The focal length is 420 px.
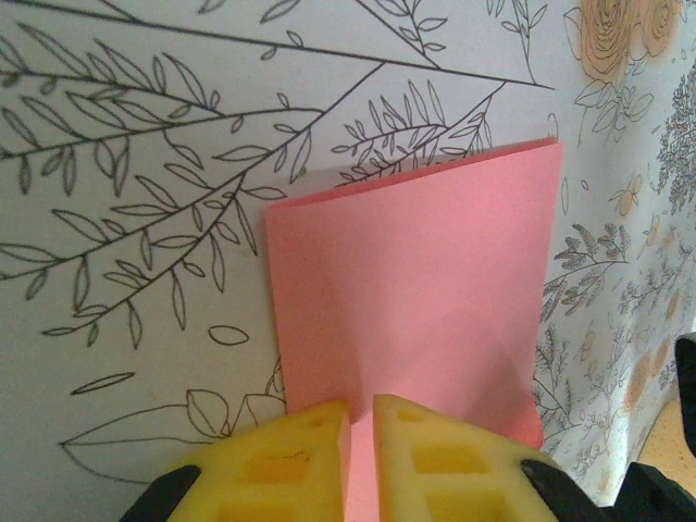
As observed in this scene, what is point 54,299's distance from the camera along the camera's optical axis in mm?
54

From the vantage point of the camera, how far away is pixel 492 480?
0.196 feet

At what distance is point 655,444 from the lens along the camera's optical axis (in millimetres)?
310

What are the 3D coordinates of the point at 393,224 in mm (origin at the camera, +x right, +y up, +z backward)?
(8, 8, -86)

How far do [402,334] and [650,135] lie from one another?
14.9 cm

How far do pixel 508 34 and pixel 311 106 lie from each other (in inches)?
2.29

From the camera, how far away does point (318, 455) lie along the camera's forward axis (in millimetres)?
71

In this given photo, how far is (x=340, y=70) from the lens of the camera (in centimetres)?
7.2

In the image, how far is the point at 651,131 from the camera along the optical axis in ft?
0.559

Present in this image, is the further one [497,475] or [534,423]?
[534,423]

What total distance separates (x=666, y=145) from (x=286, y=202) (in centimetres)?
19.3

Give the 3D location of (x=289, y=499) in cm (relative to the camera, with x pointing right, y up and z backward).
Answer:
(-0.9, -3.4, -6.0)

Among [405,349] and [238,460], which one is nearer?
[238,460]

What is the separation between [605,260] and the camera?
0.564 feet

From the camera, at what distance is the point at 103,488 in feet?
0.209

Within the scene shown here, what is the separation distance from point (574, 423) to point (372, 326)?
16.0 centimetres

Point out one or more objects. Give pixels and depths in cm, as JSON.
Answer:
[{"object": "floral table", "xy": [132, 163], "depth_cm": 5.6}]

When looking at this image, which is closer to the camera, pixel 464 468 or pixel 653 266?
pixel 464 468
